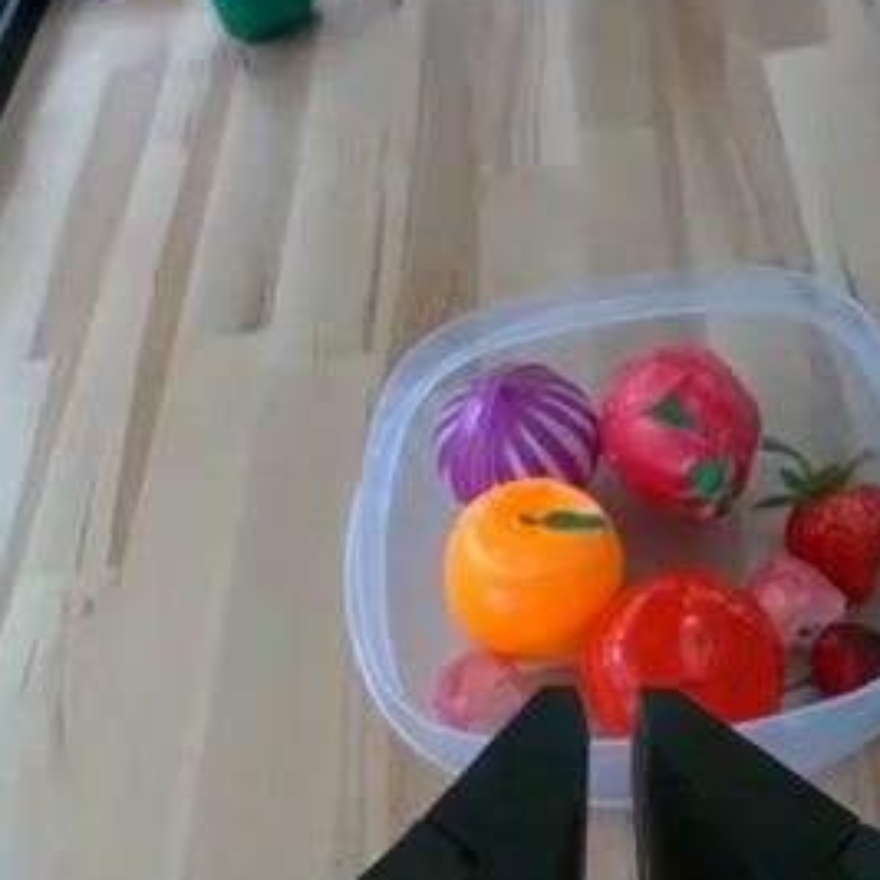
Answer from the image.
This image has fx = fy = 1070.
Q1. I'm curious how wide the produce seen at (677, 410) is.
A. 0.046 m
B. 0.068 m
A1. A

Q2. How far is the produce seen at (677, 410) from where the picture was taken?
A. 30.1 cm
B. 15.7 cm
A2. A

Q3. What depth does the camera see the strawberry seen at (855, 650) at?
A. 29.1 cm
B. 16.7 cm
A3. A

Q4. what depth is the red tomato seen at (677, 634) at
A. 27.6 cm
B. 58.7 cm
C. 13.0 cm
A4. A

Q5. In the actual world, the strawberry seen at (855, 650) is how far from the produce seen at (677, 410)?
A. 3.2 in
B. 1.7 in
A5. A

